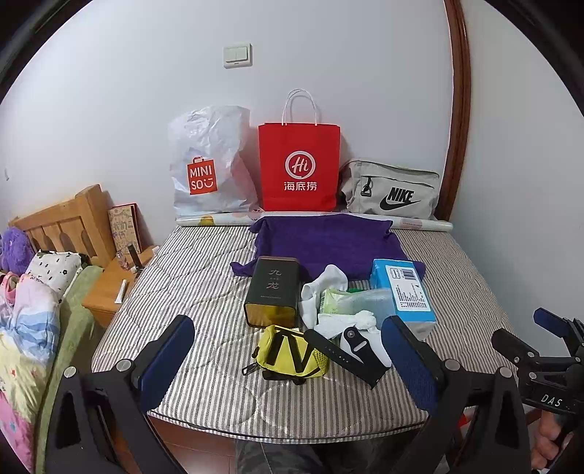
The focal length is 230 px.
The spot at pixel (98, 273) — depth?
~727 mm.

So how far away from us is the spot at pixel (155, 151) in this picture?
~647 mm.

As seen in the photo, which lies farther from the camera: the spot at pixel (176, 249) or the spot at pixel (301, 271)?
The spot at pixel (176, 249).

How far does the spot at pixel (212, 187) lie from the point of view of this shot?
~566 mm.

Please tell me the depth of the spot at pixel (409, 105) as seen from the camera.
~571 mm.

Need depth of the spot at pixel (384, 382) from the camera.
~273 mm.

